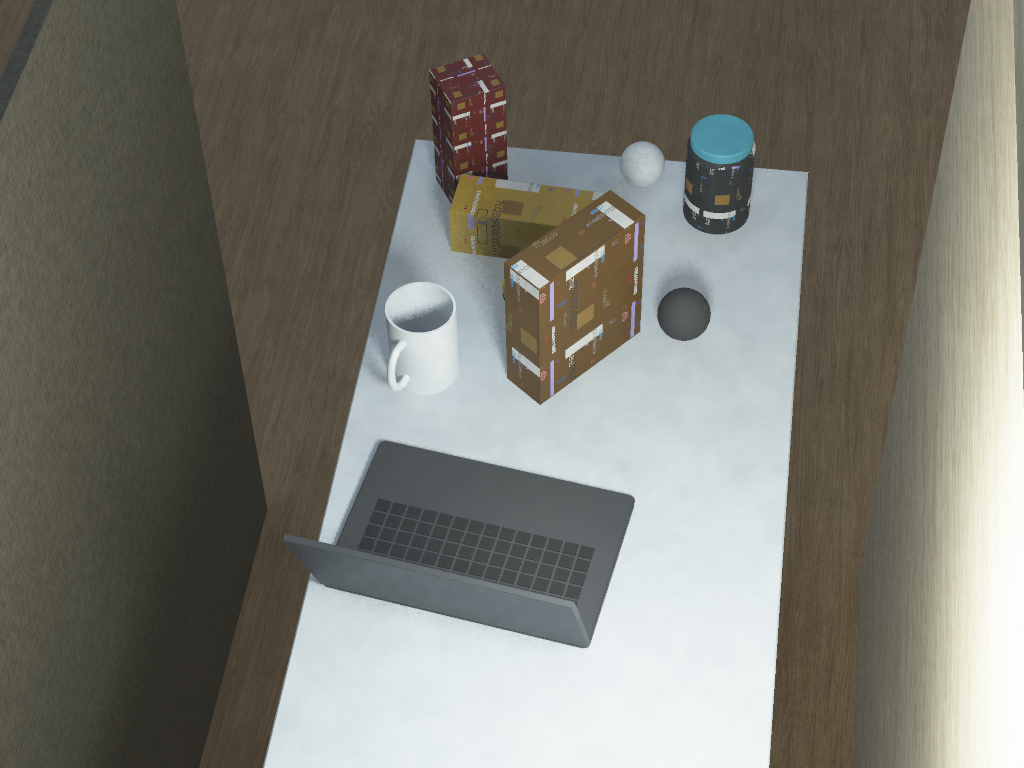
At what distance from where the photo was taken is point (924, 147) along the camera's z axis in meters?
4.137

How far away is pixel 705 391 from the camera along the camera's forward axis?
2544 millimetres

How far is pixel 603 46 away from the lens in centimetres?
435.0

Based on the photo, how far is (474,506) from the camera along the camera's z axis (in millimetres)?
2422

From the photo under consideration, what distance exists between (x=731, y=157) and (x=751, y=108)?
165.0cm

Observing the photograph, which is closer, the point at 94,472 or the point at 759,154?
the point at 94,472

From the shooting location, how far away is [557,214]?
8.662ft

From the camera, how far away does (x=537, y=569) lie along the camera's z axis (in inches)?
93.02

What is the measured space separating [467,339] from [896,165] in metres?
1.751

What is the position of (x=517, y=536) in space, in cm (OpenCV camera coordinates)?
(0.6, 17.6, 239.2)

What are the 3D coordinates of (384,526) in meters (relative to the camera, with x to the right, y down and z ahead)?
(-0.148, 0.166, 2.405)

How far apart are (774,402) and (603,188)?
1.391 feet

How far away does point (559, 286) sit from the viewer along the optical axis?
7.878ft

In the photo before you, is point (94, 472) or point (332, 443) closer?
point (94, 472)

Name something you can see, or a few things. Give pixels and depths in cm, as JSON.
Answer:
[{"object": "jar", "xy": [719, 174], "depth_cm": 262.4}]

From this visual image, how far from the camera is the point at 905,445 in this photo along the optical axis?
285.9 centimetres

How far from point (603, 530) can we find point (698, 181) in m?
0.515

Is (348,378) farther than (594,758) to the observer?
Yes
